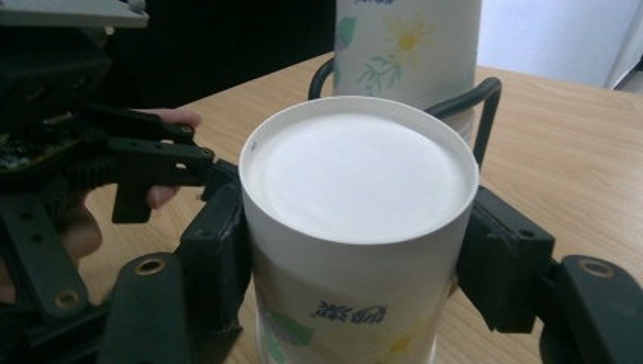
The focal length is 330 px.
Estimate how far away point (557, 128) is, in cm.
34.6
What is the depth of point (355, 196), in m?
0.072
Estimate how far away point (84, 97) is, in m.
0.127
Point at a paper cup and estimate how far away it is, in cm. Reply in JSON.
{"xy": [358, 170], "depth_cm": 7.7}
